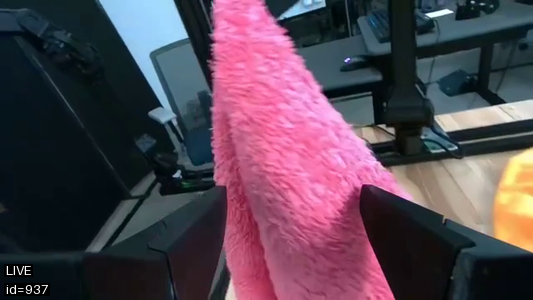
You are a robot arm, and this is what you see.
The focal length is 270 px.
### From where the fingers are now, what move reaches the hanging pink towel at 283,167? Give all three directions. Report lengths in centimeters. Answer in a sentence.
The move is 0.5 cm left, 1.3 cm up and 0.1 cm forward.

